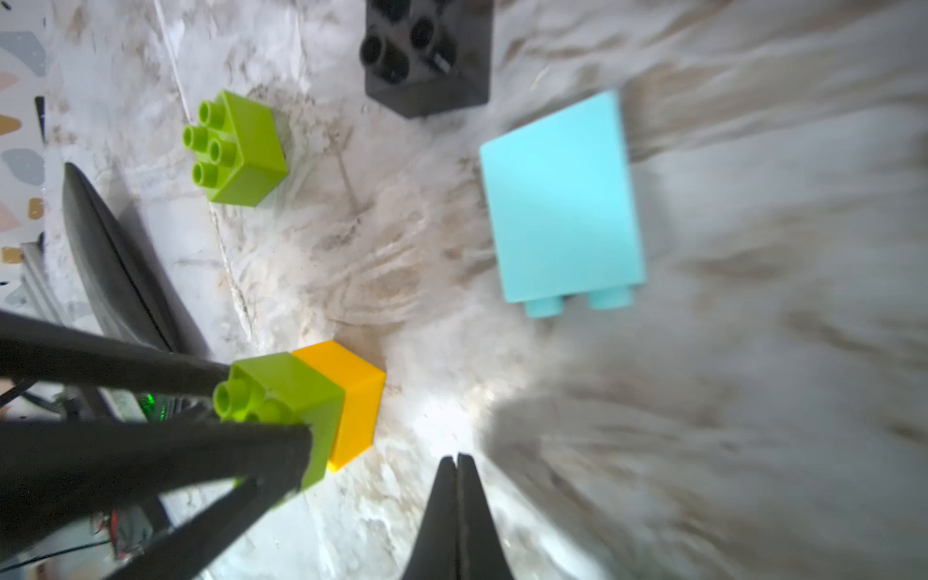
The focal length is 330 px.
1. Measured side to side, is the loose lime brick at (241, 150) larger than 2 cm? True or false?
true
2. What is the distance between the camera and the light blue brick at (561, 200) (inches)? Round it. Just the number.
3
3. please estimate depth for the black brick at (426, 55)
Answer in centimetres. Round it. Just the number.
8
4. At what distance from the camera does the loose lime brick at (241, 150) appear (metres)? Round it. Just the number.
0.13
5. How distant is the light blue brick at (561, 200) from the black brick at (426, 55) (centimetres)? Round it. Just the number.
5
